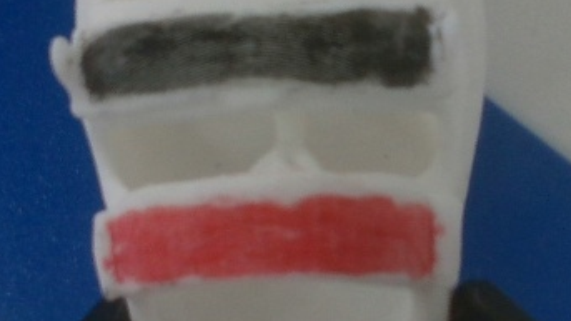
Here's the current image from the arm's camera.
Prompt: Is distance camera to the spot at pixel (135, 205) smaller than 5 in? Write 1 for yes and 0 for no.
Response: 1

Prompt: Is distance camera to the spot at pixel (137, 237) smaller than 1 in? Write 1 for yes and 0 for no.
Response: 0

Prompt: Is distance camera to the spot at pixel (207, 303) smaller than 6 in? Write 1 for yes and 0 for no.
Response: 1

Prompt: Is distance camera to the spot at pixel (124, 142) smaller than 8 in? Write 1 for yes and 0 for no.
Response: 1

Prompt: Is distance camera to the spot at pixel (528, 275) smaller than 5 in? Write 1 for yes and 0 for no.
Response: 0

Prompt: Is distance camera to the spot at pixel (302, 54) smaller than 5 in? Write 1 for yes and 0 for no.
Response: 1

